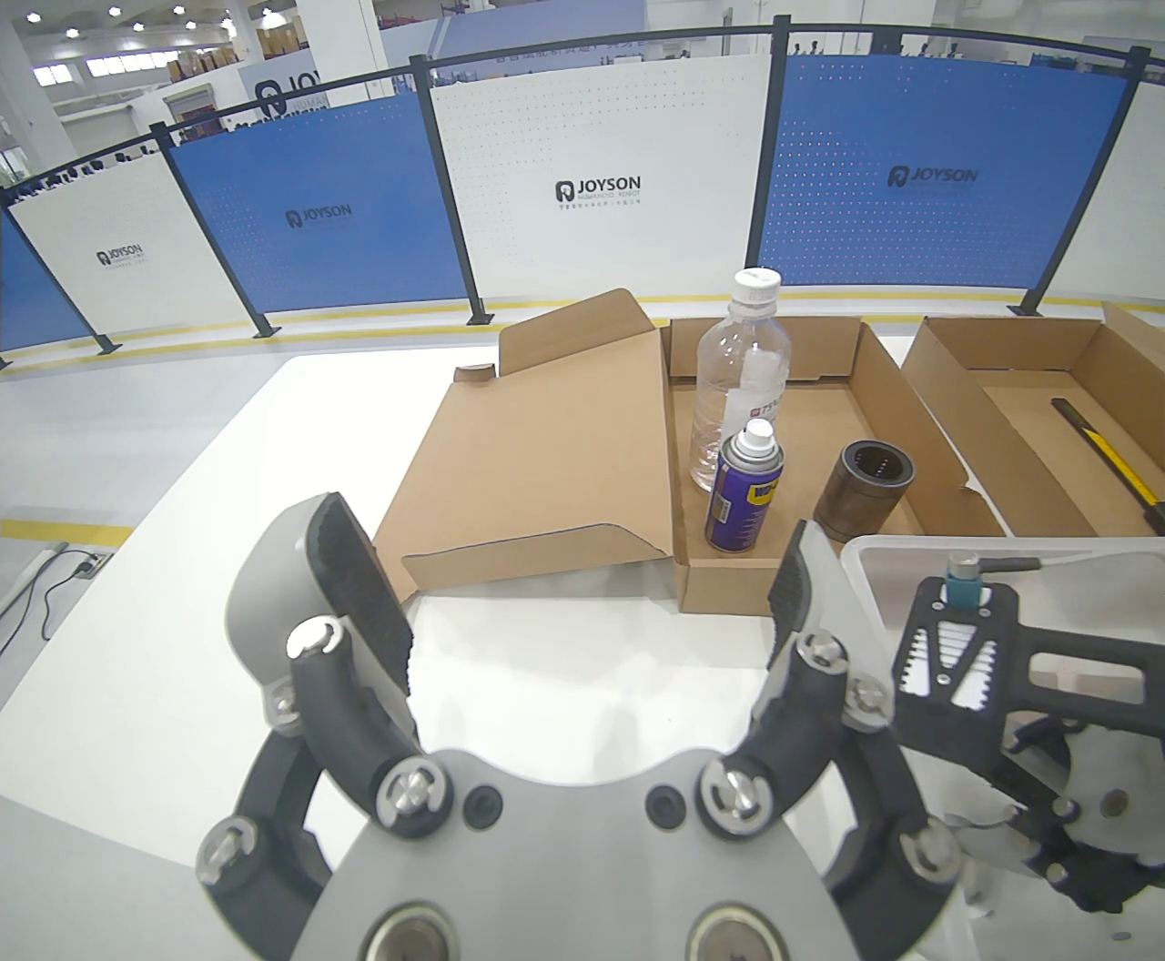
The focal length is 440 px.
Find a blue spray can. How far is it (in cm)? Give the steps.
Position in the image: (750, 465)
Endpoints: (714, 478), (773, 491)
Size in the image = sqrt((773 - 714)^2 + (491 - 478)^2) = 60 px
True size ≈ 4.0 cm
Depth = focal length * true size / size in the image = 440 * 4.0 / 60 = 29.3 cm
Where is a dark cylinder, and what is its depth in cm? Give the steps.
Position in the image: (871, 475)
Endpoints: (832, 472), (892, 511)
Size in the image = sqrt((892 - 832)^2 + (511 - 472)^2) = 72 px
True size ≈ 4.9 cm
Depth = focal length * true size / size in the image = 440 * 4.9 / 72 = 29.9 cm
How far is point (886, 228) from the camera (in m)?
1.970
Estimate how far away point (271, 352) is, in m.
2.571
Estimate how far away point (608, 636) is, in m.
0.322
